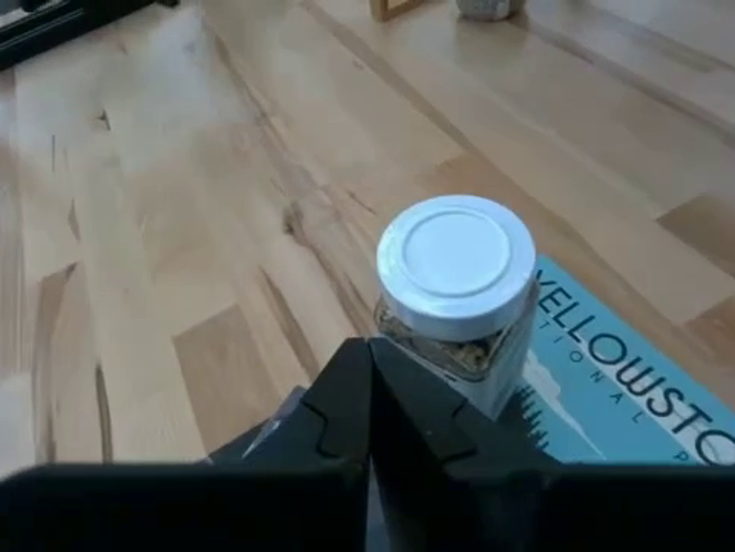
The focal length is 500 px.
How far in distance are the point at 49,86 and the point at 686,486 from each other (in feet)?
2.047

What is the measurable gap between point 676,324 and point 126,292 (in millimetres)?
305

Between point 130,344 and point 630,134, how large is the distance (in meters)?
0.329

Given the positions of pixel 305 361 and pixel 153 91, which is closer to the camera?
pixel 305 361

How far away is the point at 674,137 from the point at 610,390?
179mm

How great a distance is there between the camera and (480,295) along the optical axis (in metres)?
0.136

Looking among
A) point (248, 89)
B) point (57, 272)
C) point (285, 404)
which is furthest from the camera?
point (248, 89)

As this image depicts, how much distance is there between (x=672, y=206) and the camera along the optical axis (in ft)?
0.928

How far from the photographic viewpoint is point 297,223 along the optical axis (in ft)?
1.052

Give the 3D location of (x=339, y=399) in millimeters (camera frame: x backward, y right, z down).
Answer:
(-73, -4, 18)

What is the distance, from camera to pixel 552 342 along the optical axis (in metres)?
0.239

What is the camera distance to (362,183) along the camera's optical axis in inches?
13.10

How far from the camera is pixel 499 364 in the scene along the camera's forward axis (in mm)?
166

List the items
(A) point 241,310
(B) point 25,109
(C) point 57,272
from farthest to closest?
(B) point 25,109
(C) point 57,272
(A) point 241,310

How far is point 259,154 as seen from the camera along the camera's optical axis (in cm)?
37.1

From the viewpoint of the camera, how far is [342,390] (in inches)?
2.98

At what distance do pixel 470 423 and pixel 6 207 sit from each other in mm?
454

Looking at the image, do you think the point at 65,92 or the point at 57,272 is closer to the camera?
the point at 57,272

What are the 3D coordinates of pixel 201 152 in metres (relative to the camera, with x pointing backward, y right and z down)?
(-0.385, -0.132, -0.098)

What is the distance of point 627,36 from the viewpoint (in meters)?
0.382

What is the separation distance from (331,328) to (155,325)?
110 millimetres

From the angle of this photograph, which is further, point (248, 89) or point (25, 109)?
point (25, 109)

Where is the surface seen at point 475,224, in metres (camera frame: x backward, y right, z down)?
(-0.148, 0.031, -0.015)
